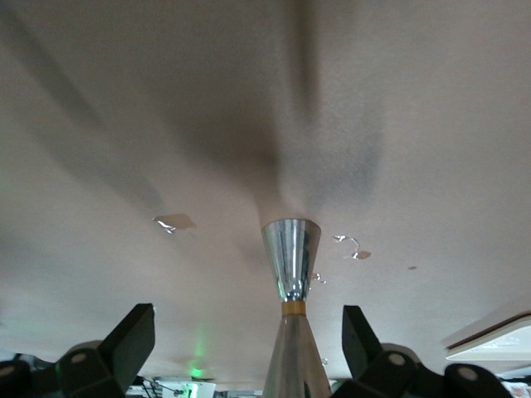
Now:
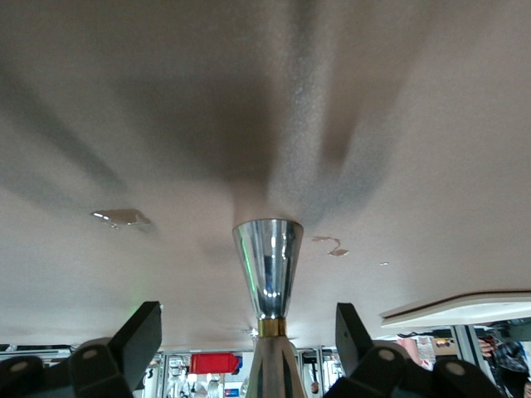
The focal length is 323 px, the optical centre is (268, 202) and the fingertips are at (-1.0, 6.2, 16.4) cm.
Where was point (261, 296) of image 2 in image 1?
[284, 284]
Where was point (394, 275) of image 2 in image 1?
[430, 284]
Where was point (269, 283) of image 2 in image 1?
[289, 269]
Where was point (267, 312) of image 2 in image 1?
[289, 295]
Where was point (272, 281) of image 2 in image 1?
[292, 268]
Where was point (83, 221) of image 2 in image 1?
[148, 229]
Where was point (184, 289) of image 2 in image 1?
[235, 302]
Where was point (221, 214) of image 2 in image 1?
[249, 215]
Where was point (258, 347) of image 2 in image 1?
[282, 326]
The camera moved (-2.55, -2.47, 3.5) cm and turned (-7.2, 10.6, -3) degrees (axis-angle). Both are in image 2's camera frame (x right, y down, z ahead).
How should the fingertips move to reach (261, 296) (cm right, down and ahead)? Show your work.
Same point in image 1: (284, 284)
Lens distortion: small
Corrected for the turn = (284, 284) rotated by (7.2, -10.6, 3) degrees = (221, 242)
Disparity in y = 242 - 296 = -54 px
Pixels from centre = 242 - 202 = 40 px
Depth = (focal length * move down - pixels from centre * move ahead) / disparity = (323 * (-2.47) - 40 * 3.5) / (-54) = (-797.81 - 140) / (-54) = -937.81 / (-54) = 17.4 cm
Right of the camera = (x - centre x) * depth / focal length = (261 - 268) * 17.4 / 323 = -0.4 cm
Down from the camera = (y - centre y) * depth / focal length = (296 - 202) * 17.4 / 323 = 5.1 cm
From the fingertips = (right, down, depth) - fingertips = (-0.4, 5.1, 17.4) - (-1.0, 6.2, 16.4) = (0.6, -1.1, 1.0) cm
Would closing now pinch that exact spot? maybe
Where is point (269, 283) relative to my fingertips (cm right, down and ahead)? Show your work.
Same point in image 1: (289, 269)
Lens distortion: small
Corrected for the turn = (289, 269) rotated by (7.2, -10.6, 3) degrees = (227, 227)
Disparity in y = 227 - 283 = -56 px
Pixels from centre = 227 - 202 = 25 px
Depth = (focal length * move down - pixels from centre * move ahead) / disparity = (323 * (-2.47) - 25 * 3.5) / (-56) = (-797.81 - 87.5) / (-56) = -885.31 / (-56) = 15.8 cm
Right of the camera = (x - centre x) * depth / focal length = (269 - 268) * 15.8 / 323 = 0.0 cm
Down from the camera = (y - centre y) * depth / focal length = (283 - 202) * 15.8 / 323 = 4.0 cm
From the fingertips = (right, down, depth) - fingertips = (0.0, 4.0, 15.8) - (-1.0, 6.2, 16.4) = (1.0, -2.2, -0.6) cm
Would closing now pinch that exact spot? no
